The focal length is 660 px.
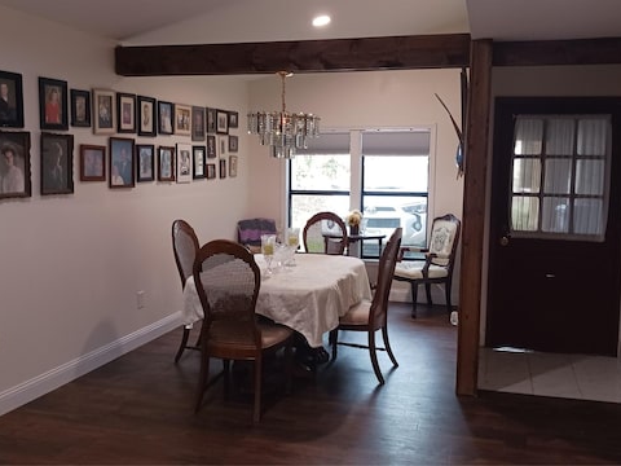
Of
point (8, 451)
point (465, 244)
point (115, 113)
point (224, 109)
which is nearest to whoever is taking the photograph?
point (8, 451)

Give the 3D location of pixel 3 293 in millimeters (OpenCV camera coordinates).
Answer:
(-1774, 347, 3800)

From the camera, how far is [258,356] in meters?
3.77

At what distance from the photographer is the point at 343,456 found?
10.8ft

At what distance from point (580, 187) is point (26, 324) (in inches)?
157

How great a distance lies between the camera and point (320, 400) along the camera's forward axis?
4047 millimetres

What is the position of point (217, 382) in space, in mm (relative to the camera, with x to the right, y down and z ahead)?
(-611, 986, 4352)

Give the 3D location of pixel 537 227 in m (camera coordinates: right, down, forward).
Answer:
(1.75, -0.04, 5.09)

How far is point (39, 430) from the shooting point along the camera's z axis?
3.59 m

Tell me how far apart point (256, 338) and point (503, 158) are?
2.52m

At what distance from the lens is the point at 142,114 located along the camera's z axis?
202 inches

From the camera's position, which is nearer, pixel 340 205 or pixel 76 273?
pixel 76 273

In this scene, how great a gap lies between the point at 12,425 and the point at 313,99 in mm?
4503

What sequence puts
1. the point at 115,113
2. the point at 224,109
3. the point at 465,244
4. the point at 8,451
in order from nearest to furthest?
the point at 8,451, the point at 465,244, the point at 115,113, the point at 224,109

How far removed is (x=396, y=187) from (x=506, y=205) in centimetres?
201

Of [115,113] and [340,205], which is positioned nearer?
[115,113]

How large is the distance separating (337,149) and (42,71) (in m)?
3.65

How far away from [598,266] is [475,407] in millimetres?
1777

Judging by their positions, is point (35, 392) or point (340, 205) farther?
point (340, 205)

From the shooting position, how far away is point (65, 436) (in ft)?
11.5

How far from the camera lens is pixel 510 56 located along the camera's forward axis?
3.98m

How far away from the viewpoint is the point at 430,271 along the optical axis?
637 cm

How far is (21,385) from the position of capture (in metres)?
3.95
